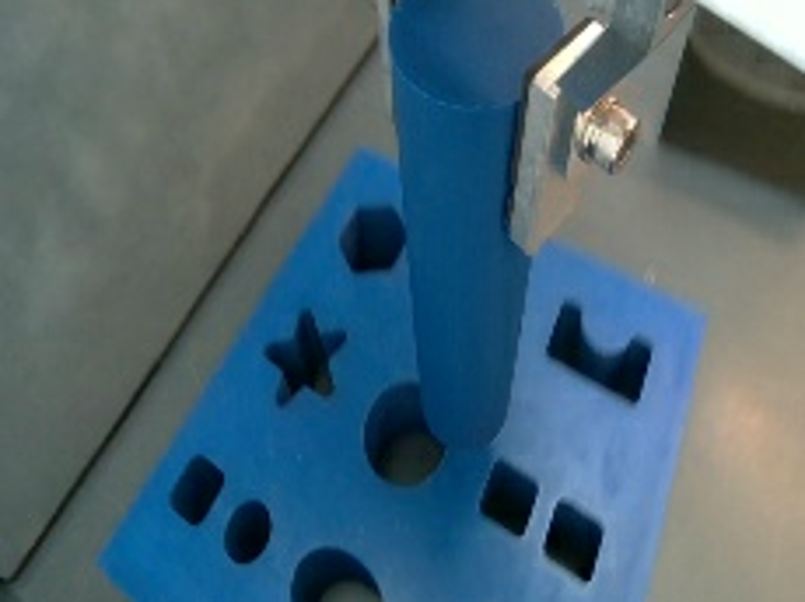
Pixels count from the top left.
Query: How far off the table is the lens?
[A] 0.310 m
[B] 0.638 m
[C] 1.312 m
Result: A
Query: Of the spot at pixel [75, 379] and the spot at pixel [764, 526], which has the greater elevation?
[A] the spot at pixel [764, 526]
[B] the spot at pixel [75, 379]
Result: B
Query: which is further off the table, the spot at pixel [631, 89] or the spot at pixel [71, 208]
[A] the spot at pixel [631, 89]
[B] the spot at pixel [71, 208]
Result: B
